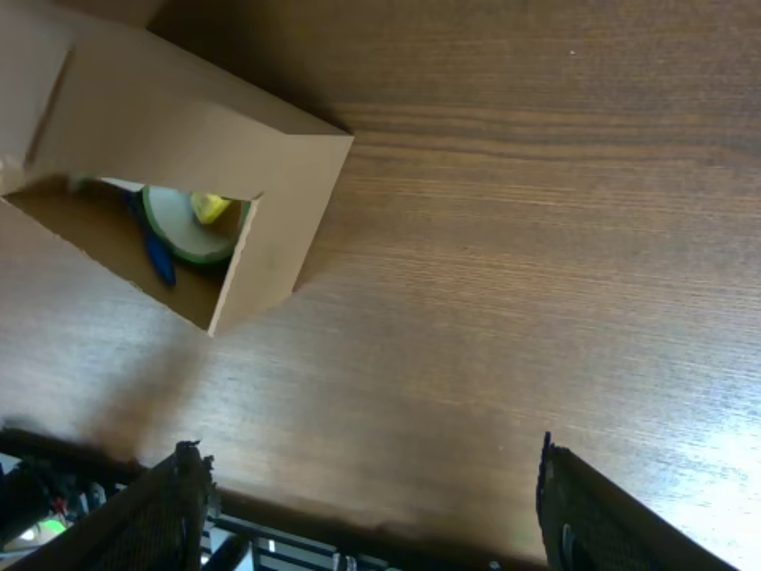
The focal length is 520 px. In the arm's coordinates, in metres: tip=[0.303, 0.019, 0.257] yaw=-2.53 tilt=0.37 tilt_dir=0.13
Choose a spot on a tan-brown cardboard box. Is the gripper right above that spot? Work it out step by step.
Tan-brown cardboard box: pixel (57, 86)
Spot straight below the gripper: (510, 240)
Gap right in the picture ≈ -0.114 m
Gap up in the picture ≈ 0.075 m
Picture right, in the arm's axes = (cos(yaw), sin(yaw)) = (cos(-2.53), sin(-2.53)) = (-0.819, -0.574)
Picture up, in the arm's axes = (-sin(yaw), cos(yaw)) = (0.574, -0.819)
Move = gap right × picture right + gap up × picture up = -0.114 × (-0.819, -0.574) + 0.075 × (0.574, -0.819) = (0.136, 0.004) m
New position = tip + move = (0.303, 0.019) + (0.136, 0.004) = (0.439, 0.023) m
Distance to move = √(0.136² + 0.004²) = 0.136 m
Lined up (within 0.02 m)? 0.136 ≥ 0.02, so no
